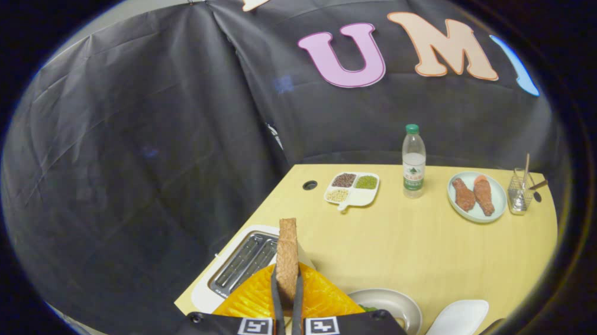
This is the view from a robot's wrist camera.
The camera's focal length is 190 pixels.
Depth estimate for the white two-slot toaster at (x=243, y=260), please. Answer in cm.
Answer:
about 27.9 cm
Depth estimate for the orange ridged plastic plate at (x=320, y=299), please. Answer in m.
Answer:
about 0.079 m
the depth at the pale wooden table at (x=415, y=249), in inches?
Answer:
about 13.6 in
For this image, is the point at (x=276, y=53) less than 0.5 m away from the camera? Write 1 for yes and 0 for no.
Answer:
0
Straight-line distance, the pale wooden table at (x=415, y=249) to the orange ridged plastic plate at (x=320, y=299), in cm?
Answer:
about 38.9 cm
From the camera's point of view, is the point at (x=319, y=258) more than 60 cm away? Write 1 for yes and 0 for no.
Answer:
0
